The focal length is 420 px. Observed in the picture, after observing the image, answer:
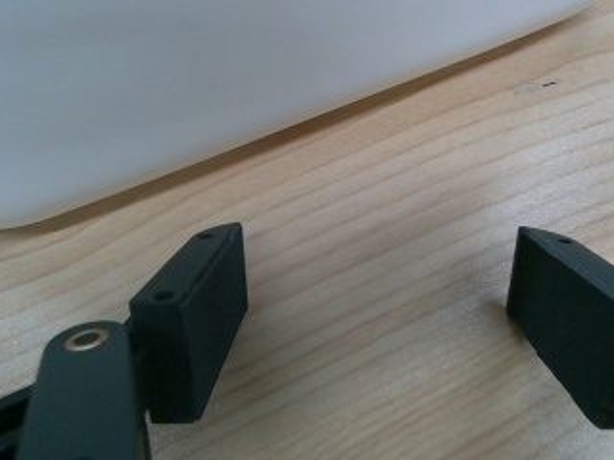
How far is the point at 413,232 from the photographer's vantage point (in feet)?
0.379

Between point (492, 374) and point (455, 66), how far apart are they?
0.107 meters

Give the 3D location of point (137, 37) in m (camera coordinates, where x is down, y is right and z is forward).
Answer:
(-0.037, -0.033, 0.083)

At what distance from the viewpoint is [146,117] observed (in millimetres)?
100

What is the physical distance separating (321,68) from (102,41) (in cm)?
5.1

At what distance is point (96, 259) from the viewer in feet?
0.387

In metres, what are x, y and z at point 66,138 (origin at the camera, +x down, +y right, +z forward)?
(-0.020, -0.054, 0.097)

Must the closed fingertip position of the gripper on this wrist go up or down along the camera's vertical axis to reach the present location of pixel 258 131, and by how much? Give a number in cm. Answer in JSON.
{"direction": "up", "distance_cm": 3.5}

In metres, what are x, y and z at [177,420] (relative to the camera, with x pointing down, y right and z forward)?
(0.032, -0.022, 0.071)

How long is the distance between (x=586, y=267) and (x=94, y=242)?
0.119m

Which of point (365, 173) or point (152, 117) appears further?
point (365, 173)

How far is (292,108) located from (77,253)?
2.82 inches

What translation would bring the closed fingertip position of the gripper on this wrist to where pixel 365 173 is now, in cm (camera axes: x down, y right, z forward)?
(-2.5, 0.0, 1.4)

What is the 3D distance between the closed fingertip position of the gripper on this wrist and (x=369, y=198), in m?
0.019

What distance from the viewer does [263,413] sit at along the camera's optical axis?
0.096 m

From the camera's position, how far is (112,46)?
0.082 metres

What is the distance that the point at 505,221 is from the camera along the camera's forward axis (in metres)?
0.115

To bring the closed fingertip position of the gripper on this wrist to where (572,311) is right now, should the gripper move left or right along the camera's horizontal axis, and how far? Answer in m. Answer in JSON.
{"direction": "right", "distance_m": 0.025}

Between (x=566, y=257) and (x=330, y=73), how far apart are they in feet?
0.245

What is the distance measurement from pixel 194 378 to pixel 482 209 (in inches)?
3.52

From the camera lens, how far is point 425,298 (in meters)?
0.106

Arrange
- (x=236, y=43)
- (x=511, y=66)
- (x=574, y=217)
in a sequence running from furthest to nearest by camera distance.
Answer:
(x=511, y=66)
(x=574, y=217)
(x=236, y=43)

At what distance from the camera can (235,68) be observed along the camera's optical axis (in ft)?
0.322

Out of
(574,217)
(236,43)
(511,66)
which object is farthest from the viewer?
(511,66)

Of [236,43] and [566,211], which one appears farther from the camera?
[566,211]

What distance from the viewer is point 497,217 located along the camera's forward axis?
0.116 meters
